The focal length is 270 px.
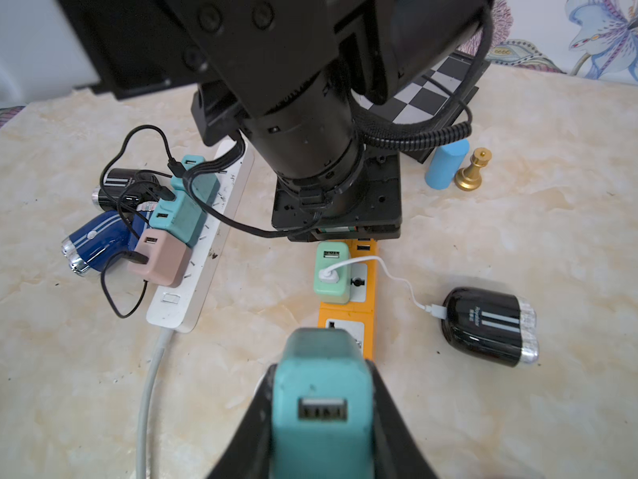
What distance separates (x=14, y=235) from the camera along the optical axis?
0.349 meters

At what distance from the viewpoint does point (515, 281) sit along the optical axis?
0.898 ft

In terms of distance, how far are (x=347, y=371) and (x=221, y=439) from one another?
232 mm

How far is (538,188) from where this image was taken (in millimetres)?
314

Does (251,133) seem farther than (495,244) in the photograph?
No

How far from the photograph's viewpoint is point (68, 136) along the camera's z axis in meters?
0.422

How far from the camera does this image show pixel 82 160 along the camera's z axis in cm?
39.7

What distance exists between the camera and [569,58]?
1.288 ft

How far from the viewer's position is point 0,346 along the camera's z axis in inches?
11.35

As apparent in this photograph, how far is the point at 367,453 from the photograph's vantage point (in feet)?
0.228

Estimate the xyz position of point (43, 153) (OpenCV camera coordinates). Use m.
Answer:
(-0.431, -0.126, 0.411)

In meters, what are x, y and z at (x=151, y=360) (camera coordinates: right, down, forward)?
(-0.164, 0.110, 0.266)

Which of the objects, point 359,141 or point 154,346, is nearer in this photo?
point 359,141

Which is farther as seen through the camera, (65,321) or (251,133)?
(65,321)

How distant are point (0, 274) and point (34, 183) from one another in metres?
0.132

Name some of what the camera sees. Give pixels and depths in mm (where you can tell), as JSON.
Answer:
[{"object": "teal adapter", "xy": [323, 415], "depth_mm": 68}, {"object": "orange power strip", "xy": [346, 311], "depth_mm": 243}, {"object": "black electric shaver", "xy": [482, 327], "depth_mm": 229}, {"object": "white cable", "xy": [435, 310]}, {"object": "mint adapter", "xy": [331, 278], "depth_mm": 211}, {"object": "white power strip", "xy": [176, 307], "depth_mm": 264}]

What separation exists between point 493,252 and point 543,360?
0.099 m

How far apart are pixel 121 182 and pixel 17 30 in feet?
1.106
